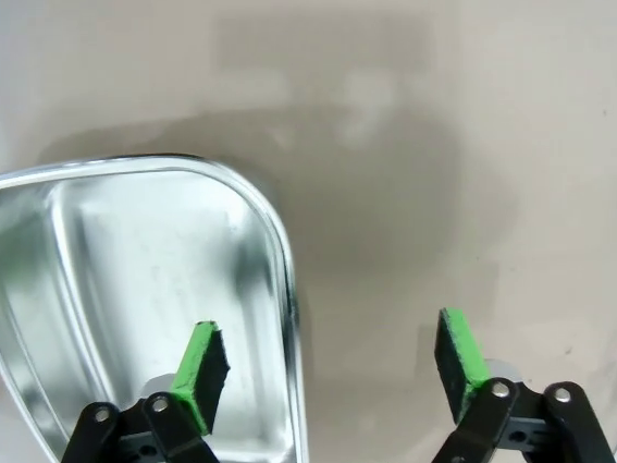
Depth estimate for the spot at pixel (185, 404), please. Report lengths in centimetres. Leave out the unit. 9.7
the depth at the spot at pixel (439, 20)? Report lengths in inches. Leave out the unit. 5.0
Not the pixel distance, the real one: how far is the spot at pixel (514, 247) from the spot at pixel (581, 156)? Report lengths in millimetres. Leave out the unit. 52
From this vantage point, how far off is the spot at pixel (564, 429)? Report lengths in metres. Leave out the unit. 0.072
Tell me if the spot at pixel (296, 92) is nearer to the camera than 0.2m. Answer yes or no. Yes
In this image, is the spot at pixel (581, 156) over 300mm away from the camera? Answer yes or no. No
